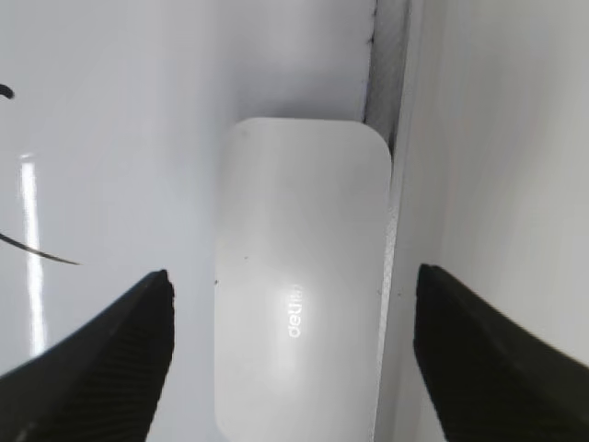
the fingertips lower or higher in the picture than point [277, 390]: higher
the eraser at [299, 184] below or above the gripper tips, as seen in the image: above
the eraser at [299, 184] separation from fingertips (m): 0.06
